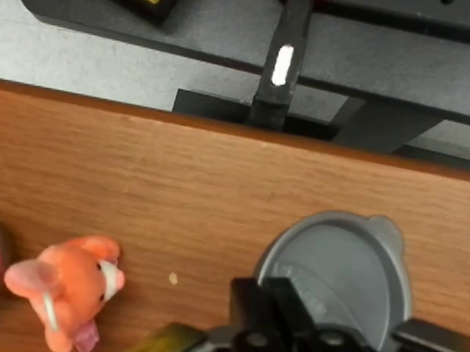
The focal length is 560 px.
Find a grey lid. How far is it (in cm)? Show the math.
Location: (337, 252)
Opposite edges: (277, 238), (410, 296)
Apparent size = sqrt((410 - 277)^2 + (296 - 238)^2) = 145 px
True size: about 4.9 cm
Depth = focal length * true size / apparent size = 560 * 4.9 / 145 = 18.9 cm
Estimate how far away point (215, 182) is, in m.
0.28
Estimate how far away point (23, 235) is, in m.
0.29
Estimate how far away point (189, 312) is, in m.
0.28
